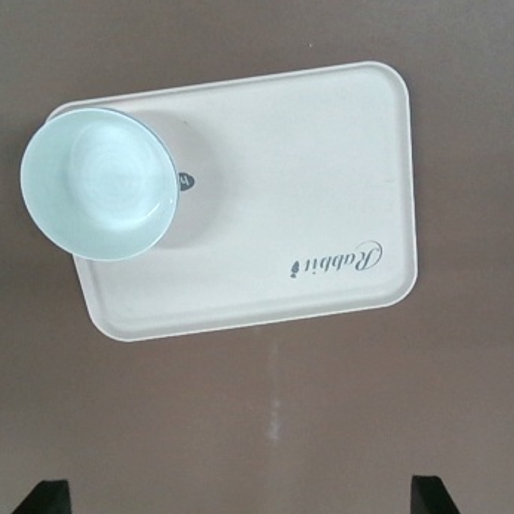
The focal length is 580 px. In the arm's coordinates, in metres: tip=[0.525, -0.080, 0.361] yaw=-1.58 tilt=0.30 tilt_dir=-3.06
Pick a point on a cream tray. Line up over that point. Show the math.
Cream tray: at (291, 191)
Spot straight below the gripper: (254, 183)
Offset right in the image ≈ 0.031 m
Offset up in the image ≈ -0.009 m
Image right, in the arm's axes = (cos(yaw), sin(yaw)) = (cos(-1.58), sin(-1.58)) = (-0.009, -1.000)
Image up, in the arm's axes = (-sin(yaw), cos(yaw)) = (1.000, -0.009)
Move = offset right * image right + offset up * image up = 0.031 * (-0.009, -1.000) + (-0.009) * (1.000, -0.009) = (-0.009, -0.031) m
Target = tip + move = (0.525, -0.080) + (-0.009, -0.031) = (0.516, -0.111) m
Length of the move = sqrt((-0.009)^2 + (-0.031)^2) = 0.032 m
Lined up before moving (within 0.02 m)? 0.032 >= 0.02, so no
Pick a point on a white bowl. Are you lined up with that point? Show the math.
White bowl: at (98, 184)
Spot straight below the gripper: (254, 183)
Offset right in the image ≈ -0.130 m
Offset up in the image ≈ 0.008 m
Image right, in the arm's axes = (cos(yaw), sin(yaw)) = (cos(-1.58), sin(-1.58)) = (-0.009, -1.000)
Image up, in the arm's axes = (-sin(yaw), cos(yaw)) = (1.000, -0.009)
Move = offset right * image right + offset up * image up = -0.130 * (-0.009, -1.000) + 0.008 * (1.000, -0.009) = (0.009, 0.130) m
Target = tip + move = (0.525, -0.080) + (0.009, 0.130) = (0.534, 0.050) m
Length of the move = sqrt(0.009^2 + 0.130^2) = 0.130 m
Lined up (within 0.02 m)? 0.130 >= 0.02, so no
